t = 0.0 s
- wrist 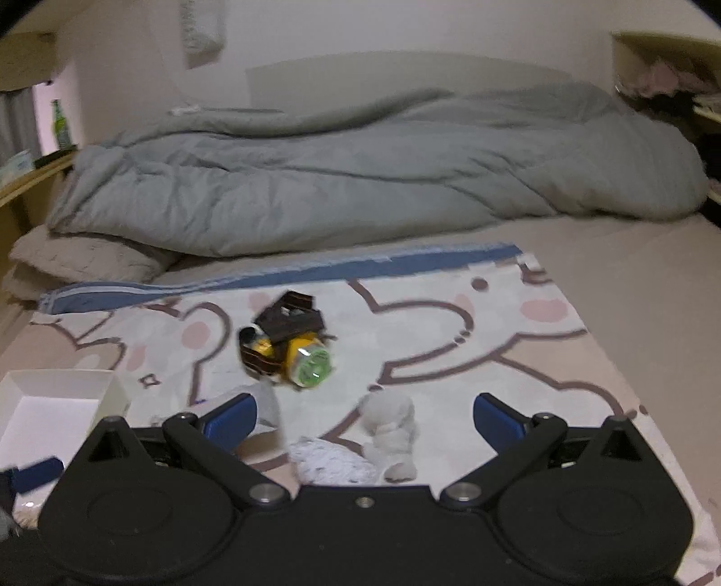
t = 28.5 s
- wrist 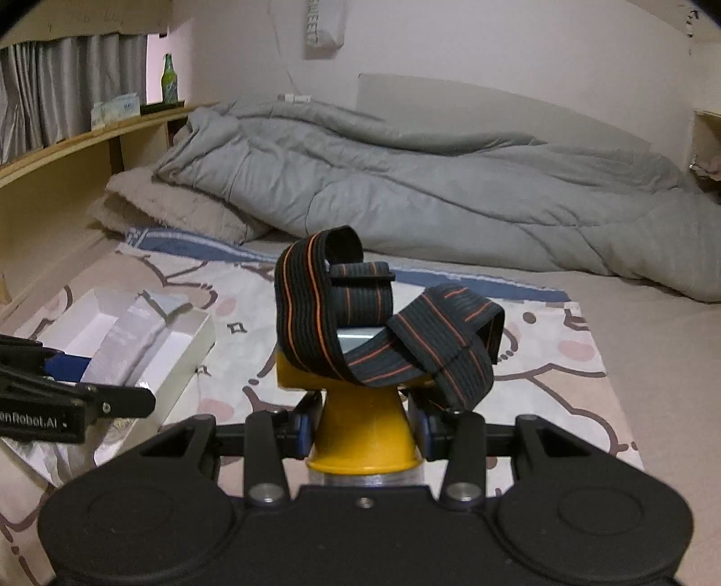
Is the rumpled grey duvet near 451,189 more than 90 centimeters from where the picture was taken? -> no
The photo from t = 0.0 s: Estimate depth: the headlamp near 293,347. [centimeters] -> approx. 34 centimeters
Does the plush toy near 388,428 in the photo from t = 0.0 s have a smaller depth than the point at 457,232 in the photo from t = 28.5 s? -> yes
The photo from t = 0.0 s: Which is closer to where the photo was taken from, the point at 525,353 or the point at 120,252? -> the point at 525,353
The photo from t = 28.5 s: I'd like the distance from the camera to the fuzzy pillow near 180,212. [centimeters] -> approx. 64 centimeters
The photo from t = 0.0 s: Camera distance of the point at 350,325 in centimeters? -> approx. 40 centimeters
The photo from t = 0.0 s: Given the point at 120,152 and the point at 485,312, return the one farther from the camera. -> the point at 120,152
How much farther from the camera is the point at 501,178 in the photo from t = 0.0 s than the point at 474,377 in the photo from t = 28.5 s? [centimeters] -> 49 centimeters
